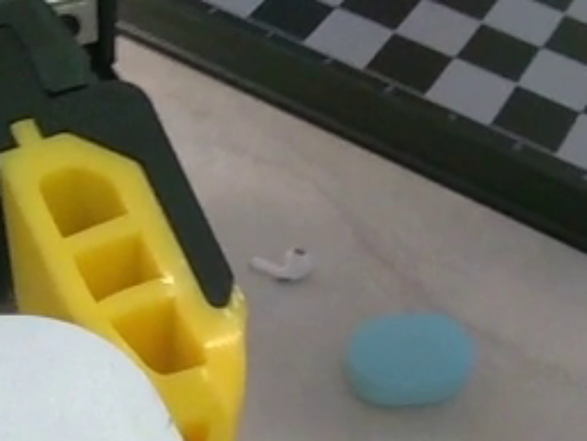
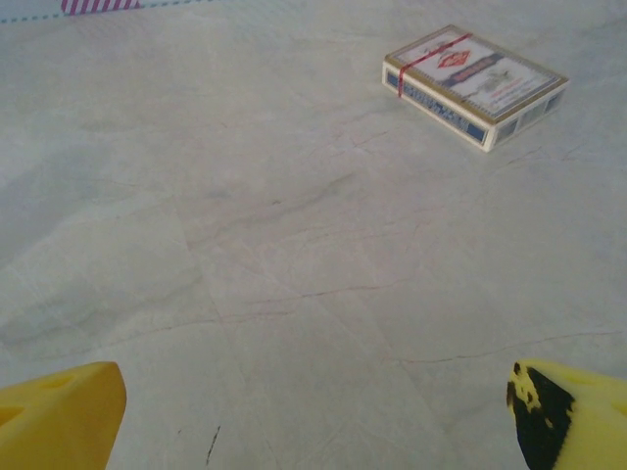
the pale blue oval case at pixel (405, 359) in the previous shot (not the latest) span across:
6.1 centimeters
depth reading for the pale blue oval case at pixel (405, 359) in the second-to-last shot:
42.0 centimeters
